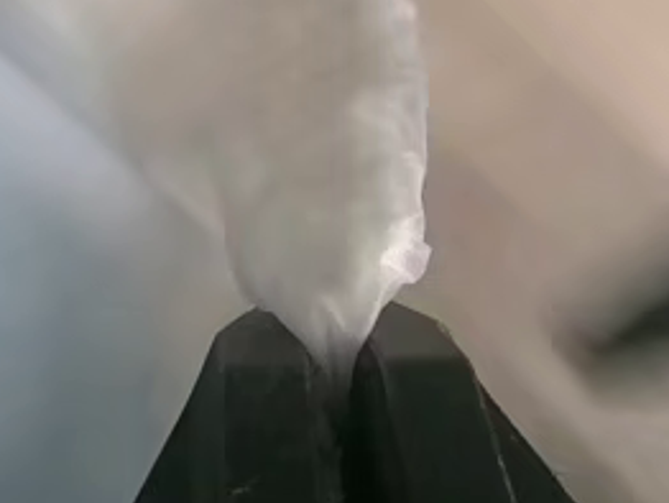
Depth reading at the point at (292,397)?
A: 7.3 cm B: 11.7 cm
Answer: A
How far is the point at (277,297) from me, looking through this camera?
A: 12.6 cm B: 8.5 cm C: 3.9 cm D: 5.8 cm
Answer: B
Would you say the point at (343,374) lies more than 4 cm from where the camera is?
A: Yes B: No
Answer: A
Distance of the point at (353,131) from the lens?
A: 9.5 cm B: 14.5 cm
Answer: A
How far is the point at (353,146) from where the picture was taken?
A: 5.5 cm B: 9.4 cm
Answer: B
